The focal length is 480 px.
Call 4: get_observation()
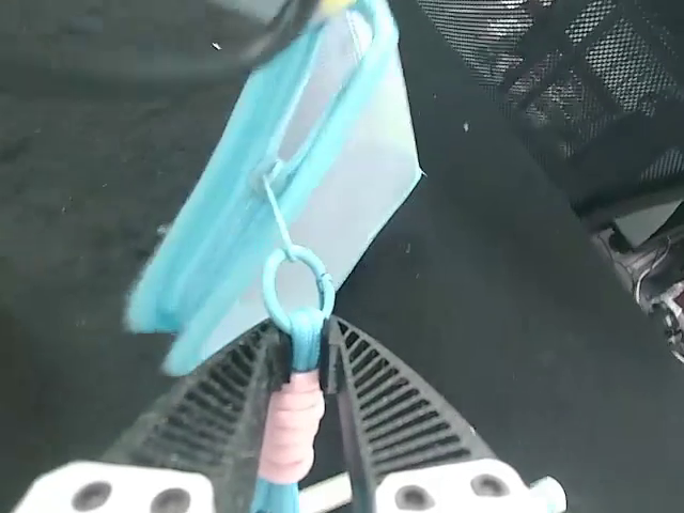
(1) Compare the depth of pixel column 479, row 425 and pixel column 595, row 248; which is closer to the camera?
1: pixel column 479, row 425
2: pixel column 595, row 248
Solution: 1
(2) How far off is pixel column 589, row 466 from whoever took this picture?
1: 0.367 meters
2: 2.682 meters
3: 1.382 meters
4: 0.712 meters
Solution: 1
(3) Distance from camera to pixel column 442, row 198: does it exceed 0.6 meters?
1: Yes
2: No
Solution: 2
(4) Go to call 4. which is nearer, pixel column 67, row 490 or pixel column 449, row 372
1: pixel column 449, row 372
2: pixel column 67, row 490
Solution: 2
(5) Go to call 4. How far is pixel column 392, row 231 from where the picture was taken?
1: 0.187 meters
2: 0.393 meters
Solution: 2
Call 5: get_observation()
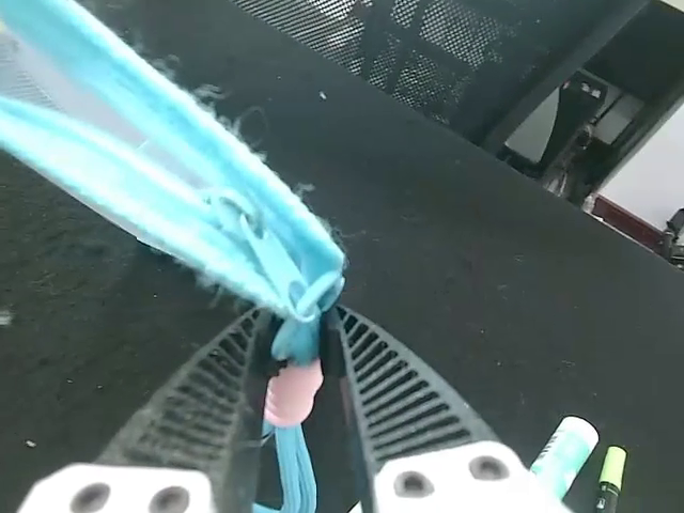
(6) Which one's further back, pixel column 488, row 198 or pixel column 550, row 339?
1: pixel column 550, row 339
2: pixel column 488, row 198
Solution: 2
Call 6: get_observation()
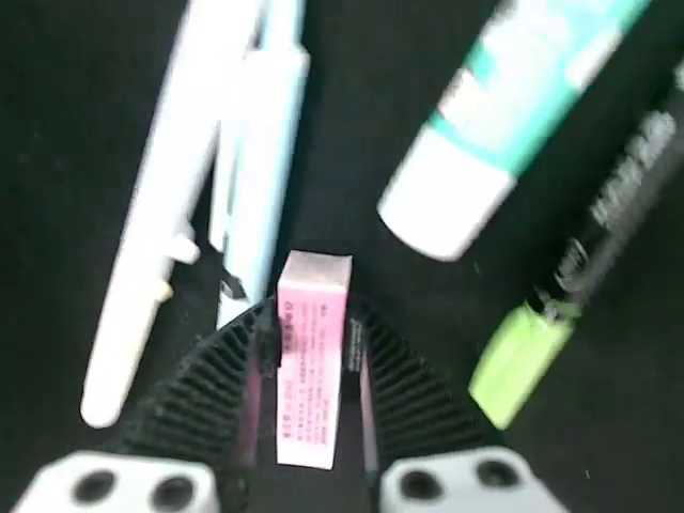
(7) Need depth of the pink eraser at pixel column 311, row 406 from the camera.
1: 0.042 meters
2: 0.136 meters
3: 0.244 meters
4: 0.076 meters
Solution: 2
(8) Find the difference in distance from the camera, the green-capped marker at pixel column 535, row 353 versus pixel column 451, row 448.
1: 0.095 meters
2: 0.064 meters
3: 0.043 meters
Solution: 3
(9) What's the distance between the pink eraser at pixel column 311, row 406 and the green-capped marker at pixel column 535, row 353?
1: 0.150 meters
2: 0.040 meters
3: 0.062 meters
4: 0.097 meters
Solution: 3
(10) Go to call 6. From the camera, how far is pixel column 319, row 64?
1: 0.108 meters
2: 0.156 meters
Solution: 1
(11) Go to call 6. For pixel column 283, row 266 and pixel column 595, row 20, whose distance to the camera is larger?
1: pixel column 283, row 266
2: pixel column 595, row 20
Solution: 1
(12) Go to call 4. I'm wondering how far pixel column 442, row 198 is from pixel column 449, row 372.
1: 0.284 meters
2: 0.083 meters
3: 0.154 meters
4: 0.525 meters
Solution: 3
